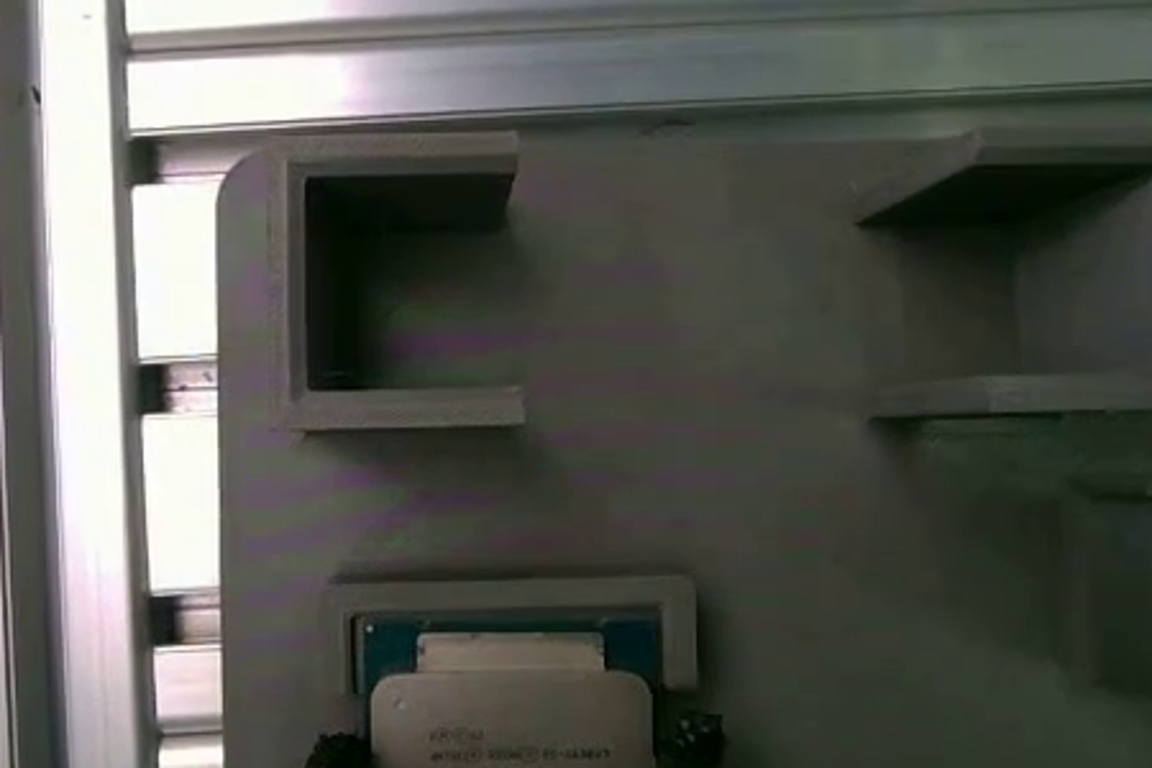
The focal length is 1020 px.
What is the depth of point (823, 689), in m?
0.17
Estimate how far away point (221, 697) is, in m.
0.17
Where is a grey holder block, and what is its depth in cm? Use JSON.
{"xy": [1056, 252], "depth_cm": 15.9}
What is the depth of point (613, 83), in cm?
17.8
